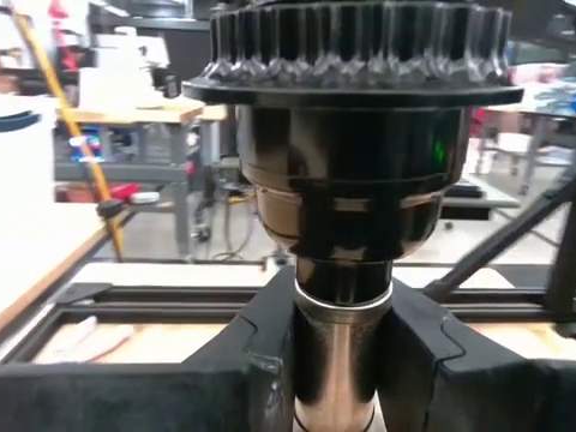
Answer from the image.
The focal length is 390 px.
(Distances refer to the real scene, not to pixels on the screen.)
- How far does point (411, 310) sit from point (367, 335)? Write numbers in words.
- one centimetre
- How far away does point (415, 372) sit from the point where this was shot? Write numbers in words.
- six centimetres
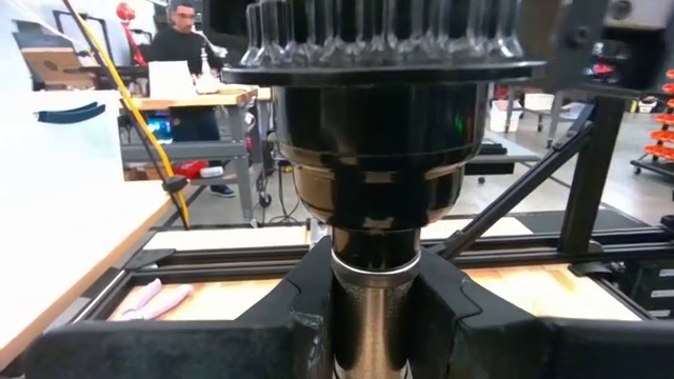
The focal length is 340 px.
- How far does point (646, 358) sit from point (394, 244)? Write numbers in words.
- four centimetres
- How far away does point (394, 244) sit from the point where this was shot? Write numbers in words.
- seven centimetres
